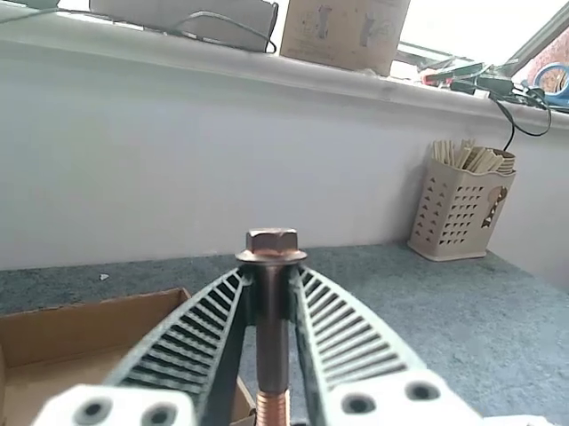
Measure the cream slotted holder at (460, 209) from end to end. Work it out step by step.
Physical size ≈ 15.5 cm
Opposite edges: (447, 259), (471, 172)
Apparent size = √((471 - 447)² + (259 - 172)²) = 90 px
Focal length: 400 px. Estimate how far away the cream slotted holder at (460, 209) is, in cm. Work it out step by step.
Distance = focal length · physical size / apparent size = 400 · 15.5 / 90 = 68.9 cm
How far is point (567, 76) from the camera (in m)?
0.780
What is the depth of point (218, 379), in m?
0.083
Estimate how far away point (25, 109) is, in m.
0.382
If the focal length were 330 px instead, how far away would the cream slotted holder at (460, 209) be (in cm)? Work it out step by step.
Distance = focal length · physical size / apparent size = 330 · 15.5 / 90 = 56.8 cm
